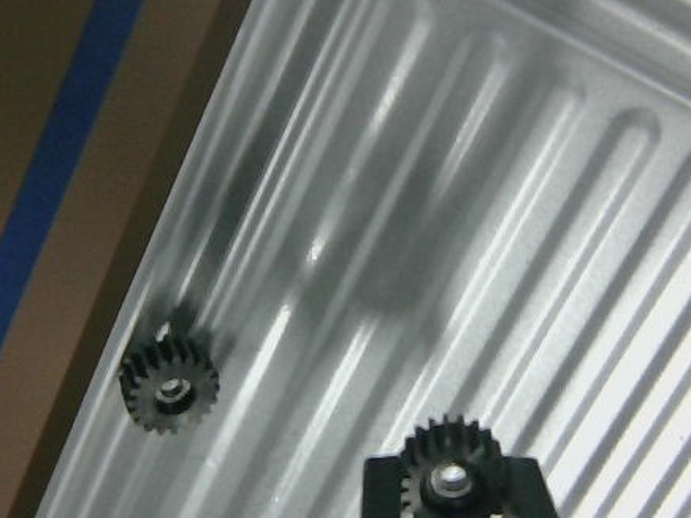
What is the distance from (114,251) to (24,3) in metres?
0.060

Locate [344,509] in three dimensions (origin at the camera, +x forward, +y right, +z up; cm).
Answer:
(20.1, 0.0, -6.7)

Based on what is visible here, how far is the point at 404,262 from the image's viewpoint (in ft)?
0.595

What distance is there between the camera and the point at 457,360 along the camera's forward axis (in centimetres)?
18.8

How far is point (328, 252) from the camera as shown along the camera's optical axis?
0.182 m

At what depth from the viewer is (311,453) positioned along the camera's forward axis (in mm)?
197

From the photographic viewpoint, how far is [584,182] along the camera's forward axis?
17.4 cm

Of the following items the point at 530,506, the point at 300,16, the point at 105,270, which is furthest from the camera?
the point at 105,270

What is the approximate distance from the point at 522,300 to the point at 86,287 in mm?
109

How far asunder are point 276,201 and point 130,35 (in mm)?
50

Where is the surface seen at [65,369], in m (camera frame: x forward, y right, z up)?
(0.195, -0.072, -0.028)

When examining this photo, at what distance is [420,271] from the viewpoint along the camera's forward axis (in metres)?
0.182

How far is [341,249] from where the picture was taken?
181 millimetres

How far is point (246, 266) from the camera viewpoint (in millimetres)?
184

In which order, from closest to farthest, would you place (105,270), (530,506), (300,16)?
(530,506)
(300,16)
(105,270)

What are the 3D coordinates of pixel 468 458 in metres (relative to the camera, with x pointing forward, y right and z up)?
(0.149, 0.025, -0.040)

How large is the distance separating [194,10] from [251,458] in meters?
0.113

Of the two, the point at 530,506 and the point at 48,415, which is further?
the point at 48,415

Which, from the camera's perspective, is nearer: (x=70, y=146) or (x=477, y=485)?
(x=477, y=485)

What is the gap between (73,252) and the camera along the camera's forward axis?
187 millimetres

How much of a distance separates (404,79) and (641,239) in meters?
0.070

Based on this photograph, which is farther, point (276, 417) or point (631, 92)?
point (276, 417)
